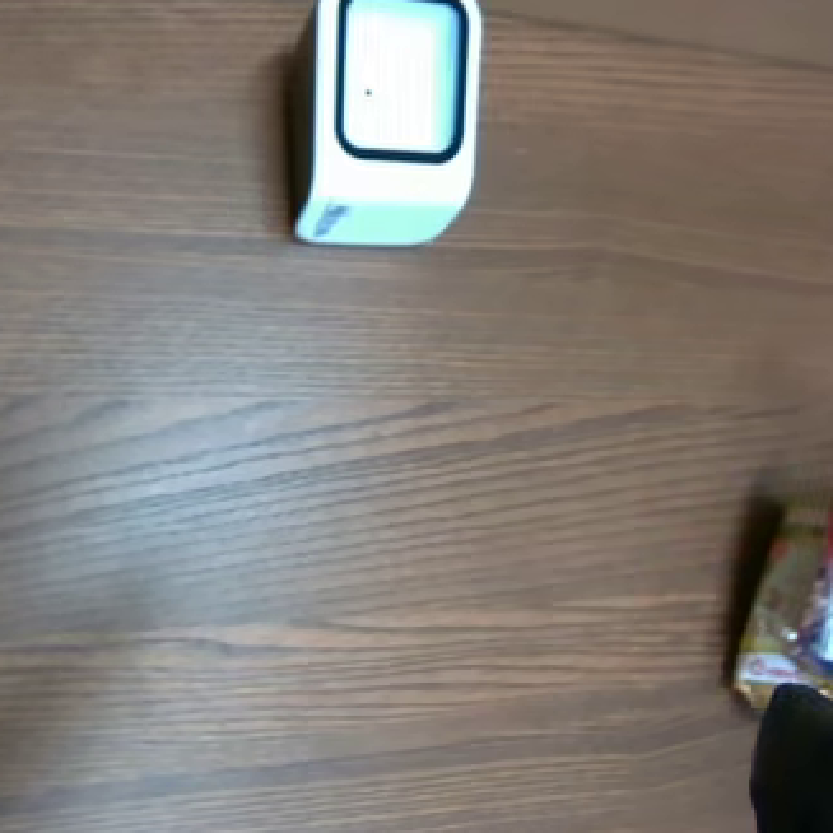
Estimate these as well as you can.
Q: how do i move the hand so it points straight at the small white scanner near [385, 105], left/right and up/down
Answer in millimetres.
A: right 39 mm / up 39 mm
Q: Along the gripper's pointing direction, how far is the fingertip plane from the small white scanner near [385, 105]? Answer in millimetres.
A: 382 mm
